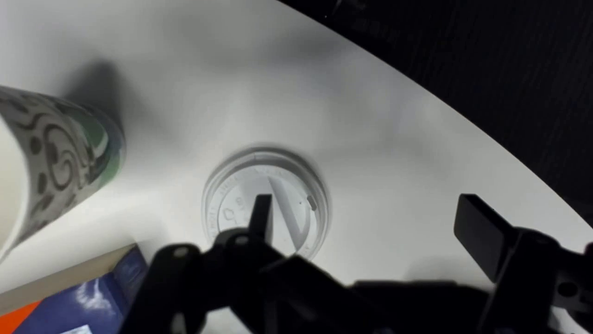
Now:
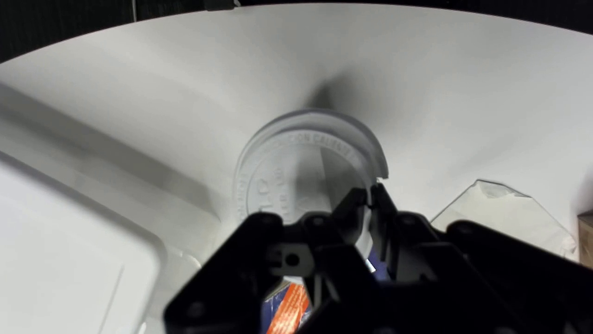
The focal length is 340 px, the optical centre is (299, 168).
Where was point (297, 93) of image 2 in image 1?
[70, 51]
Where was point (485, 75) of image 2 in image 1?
[332, 116]
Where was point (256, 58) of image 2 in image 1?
out of view
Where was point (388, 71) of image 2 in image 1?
[212, 66]
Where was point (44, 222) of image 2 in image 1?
out of view
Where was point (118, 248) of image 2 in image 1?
out of view
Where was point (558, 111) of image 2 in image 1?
[401, 187]
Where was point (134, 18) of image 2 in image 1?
out of view
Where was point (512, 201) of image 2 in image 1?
hidden
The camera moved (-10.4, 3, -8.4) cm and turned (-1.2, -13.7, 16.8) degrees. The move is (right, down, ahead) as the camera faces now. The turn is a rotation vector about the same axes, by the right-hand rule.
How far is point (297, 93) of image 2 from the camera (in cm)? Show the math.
Same point in image 1: (70, 51)
Lens distortion: small
Without the rotation = (70, 51) rotated by (1.2, 13.7, -16.8) degrees = (151, 110)
Shift in x = 151 - 297 = -146 px
Pixels from centre = 151 - 299 = -148 px
Depth = (focal length * move right - pixels from centre * move ahead) / shift = (340 * (-10.4) - (-148) * (-8.4)) / (-146) = (-3536 - 1243.2) / (-146) = -4779.2 / (-146) = 32.7 cm
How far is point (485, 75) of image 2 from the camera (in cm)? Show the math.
Same point in image 1: (332, 116)
Lens distortion: small
Without the rotation = (332, 116) rotated by (1.2, 13.7, -16.8) degrees = (398, 86)
Shift in x = 398 - 485 = -87 px
Pixels from centre = 398 - 299 = 99 px
Depth = (focal length * move right - pixels from centre * move ahead) / shift = (340 * (-10.4) - 99 * (-8.4)) / (-87) = (-3536 - (-831.6)) / (-87) = -2704.4 / (-87) = 31.1 cm
